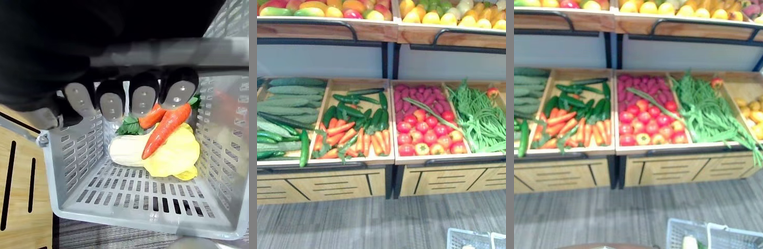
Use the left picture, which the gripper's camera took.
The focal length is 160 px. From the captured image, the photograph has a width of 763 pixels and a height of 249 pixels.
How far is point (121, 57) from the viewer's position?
6.7cm

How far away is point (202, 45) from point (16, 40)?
2.54 inches

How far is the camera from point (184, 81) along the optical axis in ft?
0.229

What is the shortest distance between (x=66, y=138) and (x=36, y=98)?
0.592 ft

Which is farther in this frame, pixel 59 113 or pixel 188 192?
pixel 188 192

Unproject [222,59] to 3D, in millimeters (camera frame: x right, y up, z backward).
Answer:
(38, 25, -65)

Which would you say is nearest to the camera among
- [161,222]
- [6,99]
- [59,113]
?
[6,99]

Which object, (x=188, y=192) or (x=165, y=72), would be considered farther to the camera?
(x=188, y=192)

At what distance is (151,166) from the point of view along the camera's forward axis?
0.309m

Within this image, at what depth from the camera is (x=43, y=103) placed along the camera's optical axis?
7.4 cm

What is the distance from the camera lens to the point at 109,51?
0.065m

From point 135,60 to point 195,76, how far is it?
0.088ft

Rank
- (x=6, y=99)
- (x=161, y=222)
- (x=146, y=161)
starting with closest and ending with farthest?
(x=6, y=99), (x=161, y=222), (x=146, y=161)

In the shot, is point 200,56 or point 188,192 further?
point 188,192

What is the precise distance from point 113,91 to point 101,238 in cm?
77.7

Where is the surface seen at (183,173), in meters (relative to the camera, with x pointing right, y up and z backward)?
(0.111, -0.092, -0.299)

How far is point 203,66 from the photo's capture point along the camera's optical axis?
0.225 feet

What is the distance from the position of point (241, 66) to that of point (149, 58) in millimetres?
38

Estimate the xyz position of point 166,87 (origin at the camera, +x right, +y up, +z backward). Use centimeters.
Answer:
(2.0, 1.7, -7.7)

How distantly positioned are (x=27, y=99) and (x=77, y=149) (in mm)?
211

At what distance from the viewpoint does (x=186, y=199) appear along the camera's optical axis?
0.784 ft

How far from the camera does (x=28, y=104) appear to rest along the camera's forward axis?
66 millimetres

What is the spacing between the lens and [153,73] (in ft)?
0.244
